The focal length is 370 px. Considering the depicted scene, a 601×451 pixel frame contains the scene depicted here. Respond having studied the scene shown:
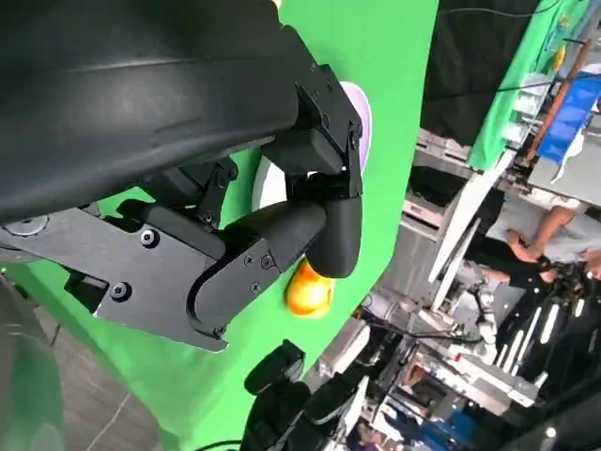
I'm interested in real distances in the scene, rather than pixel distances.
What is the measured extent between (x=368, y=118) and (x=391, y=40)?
0.108 meters

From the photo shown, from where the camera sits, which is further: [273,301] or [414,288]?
[414,288]

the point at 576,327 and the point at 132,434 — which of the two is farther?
the point at 576,327

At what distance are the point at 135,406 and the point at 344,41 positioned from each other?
5.385ft

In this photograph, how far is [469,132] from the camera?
1088 mm

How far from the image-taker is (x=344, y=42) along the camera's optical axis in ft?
1.183

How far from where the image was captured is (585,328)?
3.681m

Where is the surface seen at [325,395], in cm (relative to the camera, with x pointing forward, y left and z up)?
(33.1, -1.8, -15.2)

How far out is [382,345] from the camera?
11.966 feet

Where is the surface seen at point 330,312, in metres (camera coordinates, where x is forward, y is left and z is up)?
(0.702, -0.046, -0.162)

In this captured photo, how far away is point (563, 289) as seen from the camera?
3.302 meters

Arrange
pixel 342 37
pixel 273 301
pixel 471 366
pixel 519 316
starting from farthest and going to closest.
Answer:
pixel 519 316 → pixel 471 366 → pixel 273 301 → pixel 342 37

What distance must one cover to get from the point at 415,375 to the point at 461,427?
4.565 feet

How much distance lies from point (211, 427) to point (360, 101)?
1.475 feet

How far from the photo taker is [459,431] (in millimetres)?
4455

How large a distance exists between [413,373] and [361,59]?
3925mm

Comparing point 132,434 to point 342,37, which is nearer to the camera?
point 342,37

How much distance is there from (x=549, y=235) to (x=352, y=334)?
5.539 ft

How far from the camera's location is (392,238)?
2.786ft

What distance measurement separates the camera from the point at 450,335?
10.225 feet

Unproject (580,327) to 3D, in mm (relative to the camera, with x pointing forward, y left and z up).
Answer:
(3701, -2787, -1022)

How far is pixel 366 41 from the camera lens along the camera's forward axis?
1.290 feet

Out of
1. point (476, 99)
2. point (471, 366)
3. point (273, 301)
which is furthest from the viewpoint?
point (471, 366)
